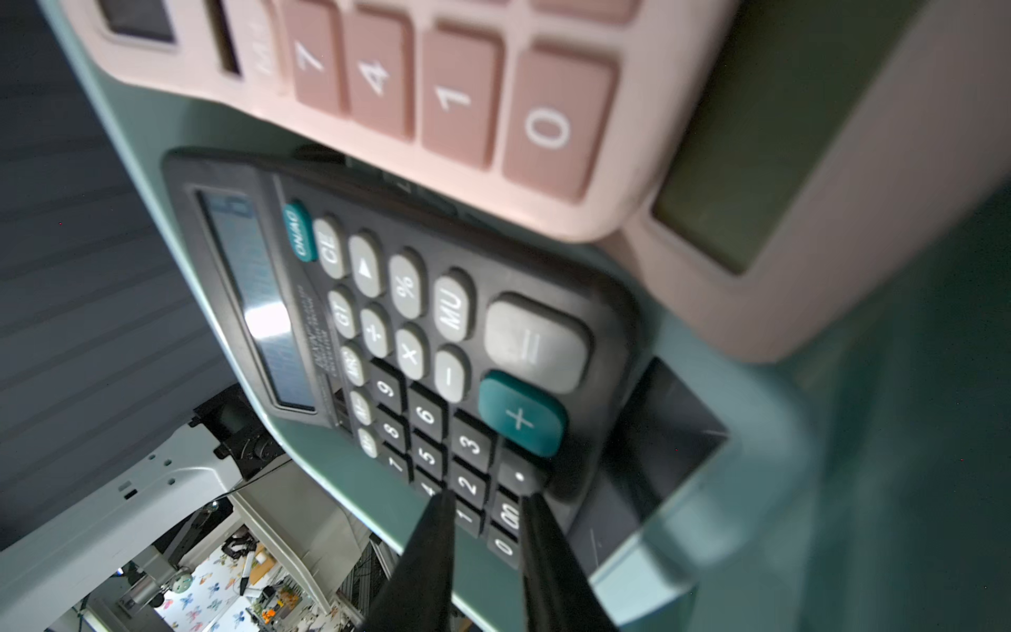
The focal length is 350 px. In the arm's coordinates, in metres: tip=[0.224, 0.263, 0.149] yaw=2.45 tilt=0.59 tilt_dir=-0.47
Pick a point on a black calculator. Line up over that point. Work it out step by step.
Black calculator: at (412, 332)
Where the gripper would land: (515, 473)
Error right in the image ≈ -0.036 m
Error up in the image ≈ 0.034 m
Image right, in the arm's axes = (cos(yaw), sin(yaw)) = (cos(2.45), sin(2.45)) = (-0.770, 0.638)
Image up, in the arm's axes = (-sin(yaw), cos(yaw)) = (-0.638, -0.770)
Move = error right * image right + error up * image up = -0.036 * (-0.770, 0.638) + 0.034 * (-0.638, -0.770) = (0.006, -0.049) m
Target = tip + move = (0.224, 0.263) + (0.006, -0.049) = (0.230, 0.214) m
Length of the move = sqrt(0.006^2 + (-0.049)^2) = 0.049 m
Lined up before moving (within 0.02 m)? 0.049 >= 0.02, so no
